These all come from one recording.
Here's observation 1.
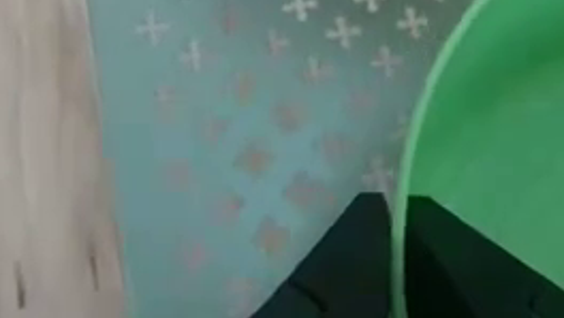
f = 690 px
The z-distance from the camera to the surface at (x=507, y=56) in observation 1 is 12.5 centimeters.
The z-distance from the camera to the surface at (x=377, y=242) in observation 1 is 8.8 centimeters.
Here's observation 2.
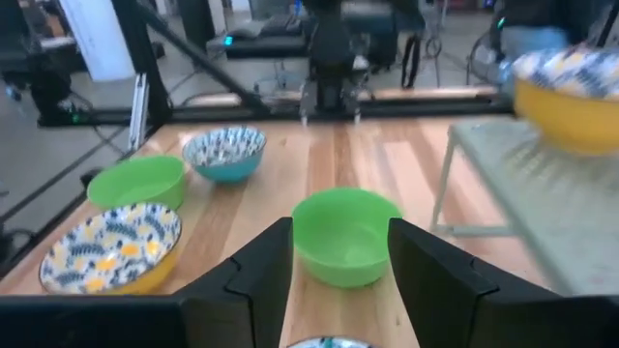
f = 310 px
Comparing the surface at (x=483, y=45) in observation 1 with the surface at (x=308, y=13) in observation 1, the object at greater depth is the surface at (x=308, y=13) in observation 1.
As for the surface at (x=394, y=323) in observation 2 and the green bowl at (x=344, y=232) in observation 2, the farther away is the green bowl at (x=344, y=232) in observation 2.
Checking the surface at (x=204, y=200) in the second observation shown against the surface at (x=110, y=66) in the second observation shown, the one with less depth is the surface at (x=204, y=200) in the second observation shown.
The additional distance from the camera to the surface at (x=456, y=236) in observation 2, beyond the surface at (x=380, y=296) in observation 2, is 6.3 centimeters.
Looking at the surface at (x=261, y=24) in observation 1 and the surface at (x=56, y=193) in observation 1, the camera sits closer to the surface at (x=261, y=24) in observation 1.
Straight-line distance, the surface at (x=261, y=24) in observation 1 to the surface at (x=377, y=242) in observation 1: 7.3 centimeters.
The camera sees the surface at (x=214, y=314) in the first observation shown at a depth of 13.2 centimeters.
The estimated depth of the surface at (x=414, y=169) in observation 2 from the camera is 48.7 centimeters.
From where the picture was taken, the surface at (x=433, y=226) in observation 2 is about 36.9 centimeters away.
